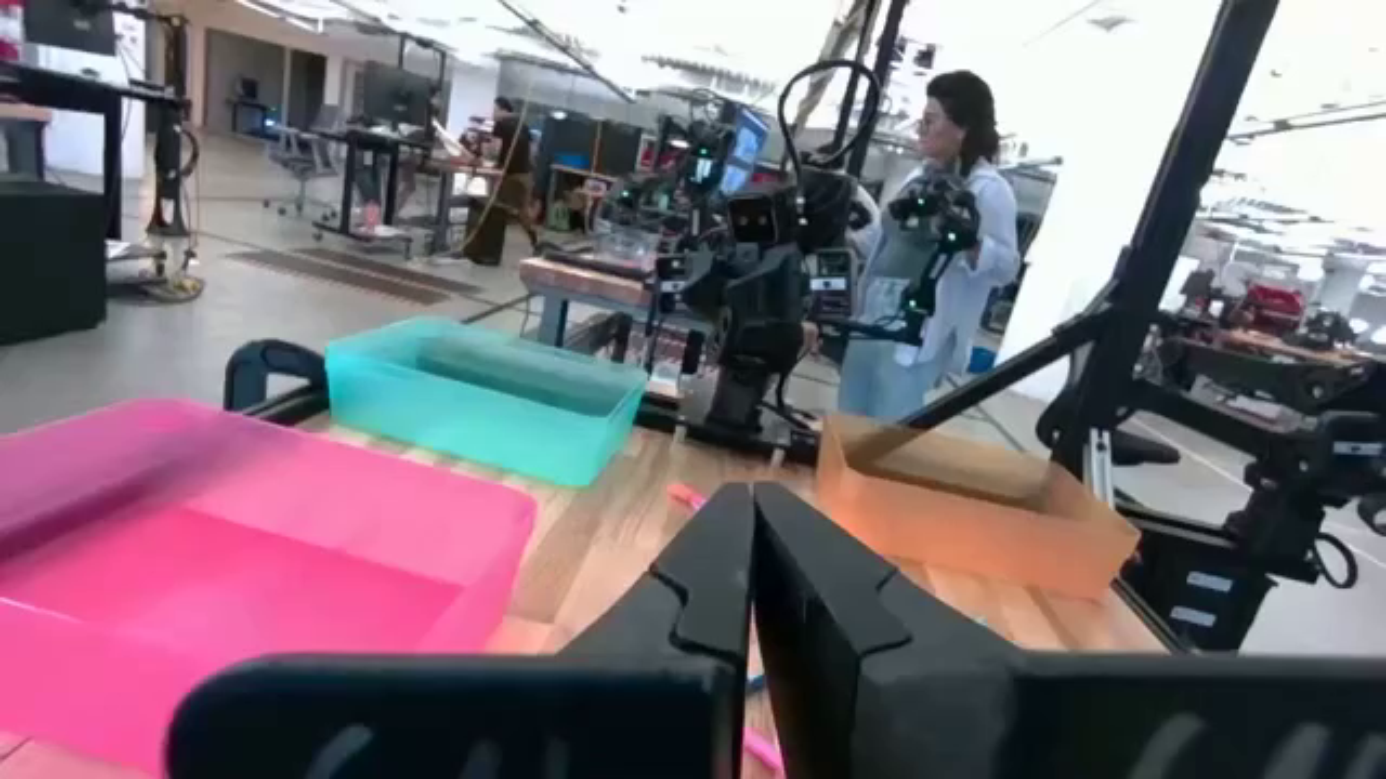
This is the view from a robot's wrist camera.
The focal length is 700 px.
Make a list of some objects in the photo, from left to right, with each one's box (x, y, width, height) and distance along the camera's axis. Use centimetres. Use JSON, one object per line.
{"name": "pink plastic bin", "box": [0, 400, 535, 373], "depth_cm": 38.7}
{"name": "black desk", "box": [0, 63, 186, 177], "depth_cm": 344.6}
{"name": "office chair", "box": [262, 104, 78, 117], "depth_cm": 502.7}
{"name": "black desk", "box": [303, 128, 128, 112], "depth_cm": 474.1}
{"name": "teal plastic bin", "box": [327, 318, 321, 169], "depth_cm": 57.4}
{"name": "computer monitor", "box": [364, 63, 69, 65], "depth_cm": 461.0}
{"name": "orange plastic bin", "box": [816, 415, 323, 184], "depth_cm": 56.9}

